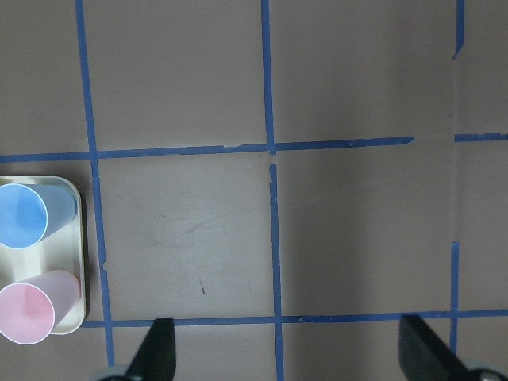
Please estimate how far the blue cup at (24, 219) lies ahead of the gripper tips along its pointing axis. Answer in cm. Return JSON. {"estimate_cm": 31.2}
